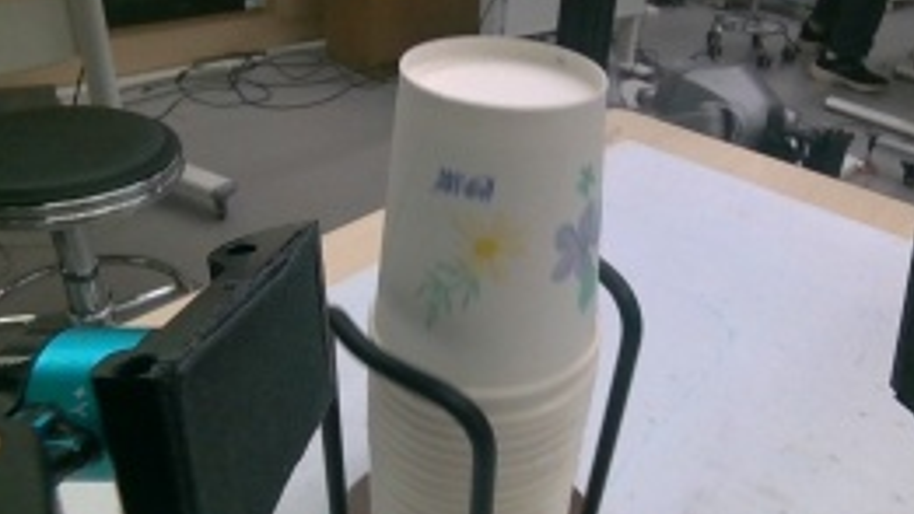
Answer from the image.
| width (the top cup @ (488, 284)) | 5.6 centimetres |
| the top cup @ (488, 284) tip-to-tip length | 9.2 centimetres |
